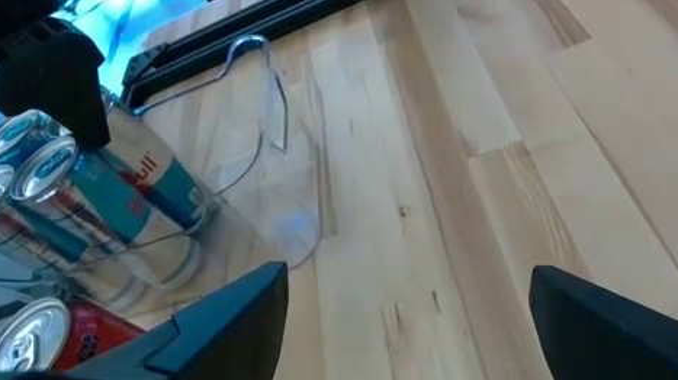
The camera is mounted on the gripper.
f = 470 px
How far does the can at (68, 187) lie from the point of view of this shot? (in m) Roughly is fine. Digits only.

0.30

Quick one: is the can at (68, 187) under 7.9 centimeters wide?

yes

